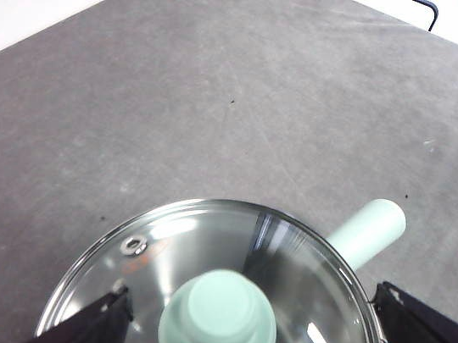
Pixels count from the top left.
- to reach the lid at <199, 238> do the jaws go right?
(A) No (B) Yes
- (A)
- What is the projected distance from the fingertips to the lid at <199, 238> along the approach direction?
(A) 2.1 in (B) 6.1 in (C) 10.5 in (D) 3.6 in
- (D)
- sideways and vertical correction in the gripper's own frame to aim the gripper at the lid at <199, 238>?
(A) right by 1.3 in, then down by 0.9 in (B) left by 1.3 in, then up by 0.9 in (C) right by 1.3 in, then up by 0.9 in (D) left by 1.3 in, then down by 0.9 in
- (D)
